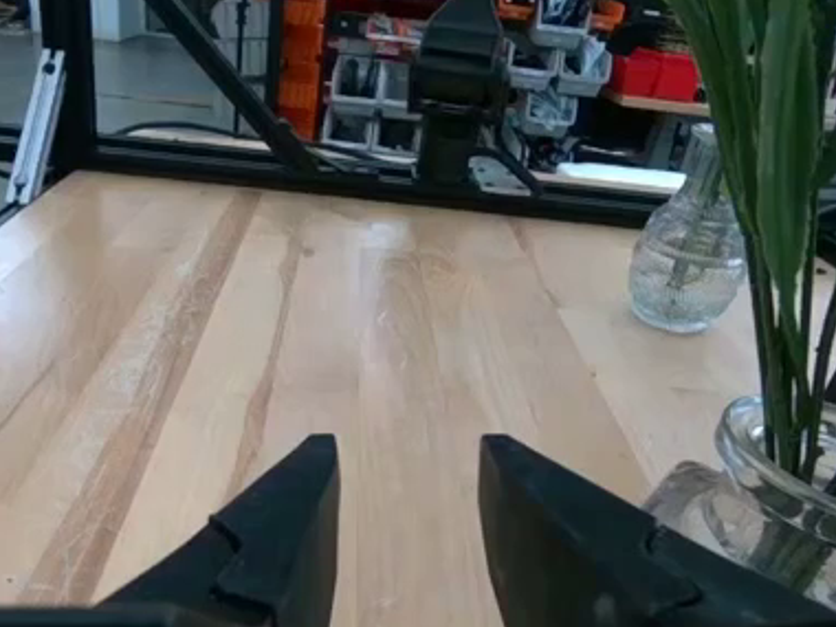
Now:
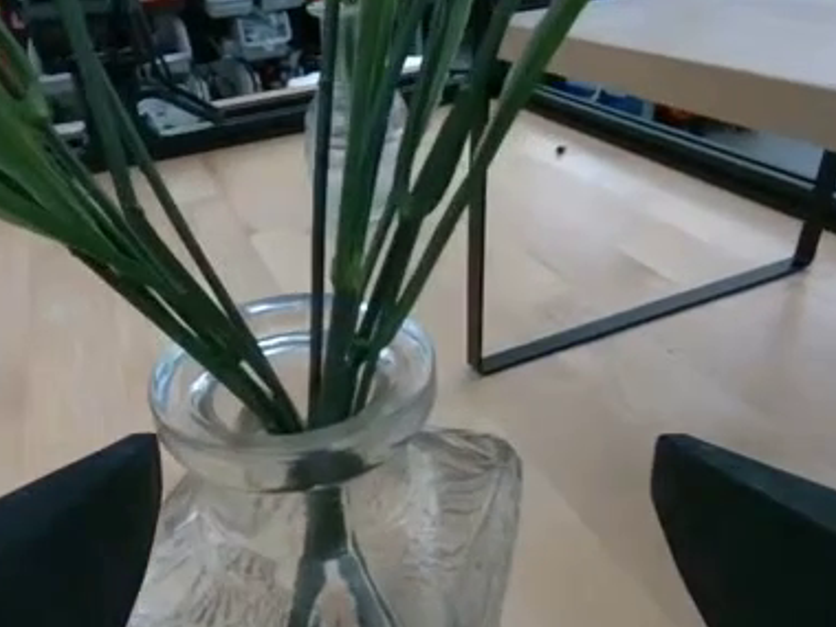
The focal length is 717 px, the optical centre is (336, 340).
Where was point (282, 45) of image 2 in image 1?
[562, 128]
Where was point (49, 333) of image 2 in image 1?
[377, 333]
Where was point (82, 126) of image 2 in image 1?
[413, 161]
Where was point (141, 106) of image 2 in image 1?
[472, 160]
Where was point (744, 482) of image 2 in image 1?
on the gripper
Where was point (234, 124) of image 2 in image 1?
[552, 200]
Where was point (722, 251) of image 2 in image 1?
out of view
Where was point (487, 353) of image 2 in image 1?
hidden
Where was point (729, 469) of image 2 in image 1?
on the gripper
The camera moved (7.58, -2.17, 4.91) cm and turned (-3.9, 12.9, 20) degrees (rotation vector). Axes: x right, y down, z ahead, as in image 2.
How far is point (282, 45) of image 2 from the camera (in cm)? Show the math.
Match in image 1: (562, 128)
Lens distortion: small
Without the rotation = (562, 128) rotated by (3.9, -12.9, -20) degrees = (308, 45)
Disparity in x = 308 - 282 = 26 px
Pixels from centre = 308 - 336 = -28 px
Depth = (focal length × move right - pixels from centre × move ahead) / disparity = (717 × 7.58 - (-28) × 4.91) / 26 = (5434.86 - (-137.48)) / 26 = 5572.34 / 26 = 214.3 cm
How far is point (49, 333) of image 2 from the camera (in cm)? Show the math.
Match in image 1: (377, 333)
Lens distortion: small
Without the rotation = (377, 333) rotated by (3.9, -12.9, -20) degrees = (204, 299)
Disparity in x = 204 - 49 = 155 px
Pixels from centre = 204 - 336 = -132 px
Depth = (focal length × move right - pixels from centre × move ahead) / disparity = (717 × 7.58 - (-132) × 4.91) / 155 = (5434.86 - (-648.12)) / 155 = 6082.98 / 155 = 39.2 cm
